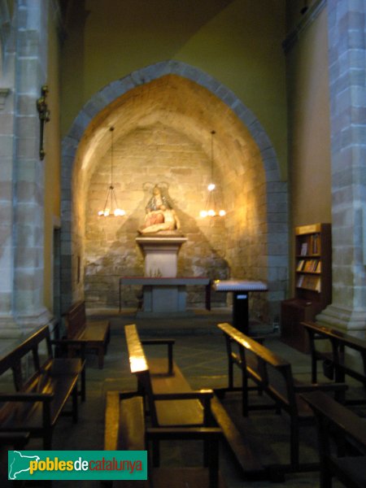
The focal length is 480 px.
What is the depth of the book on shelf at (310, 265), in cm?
672.7
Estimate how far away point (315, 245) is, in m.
6.586
